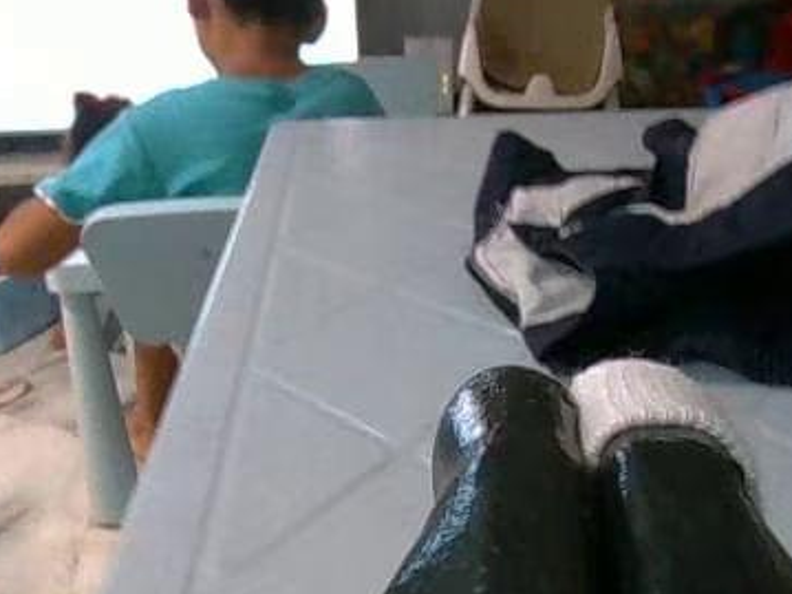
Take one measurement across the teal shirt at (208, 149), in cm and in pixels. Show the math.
Physical size ≈ 12.5 cm
Edges: (192, 87), (220, 194)
Apparent size = √((220 - 192)² + (194 - 87)²) = 111 px
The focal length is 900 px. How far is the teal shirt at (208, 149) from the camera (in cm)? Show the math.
Distance from the camera = focal length · physical size / apparent size = 900 · 12.5 / 111 = 101.4 cm
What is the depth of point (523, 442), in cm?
7.9
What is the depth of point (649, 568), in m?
0.07
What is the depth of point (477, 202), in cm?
61.6
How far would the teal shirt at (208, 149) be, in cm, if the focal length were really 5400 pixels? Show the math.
Distance from the camera = focal length · physical size / apparent size = 5400 · 12.5 / 111 = 608.1 cm
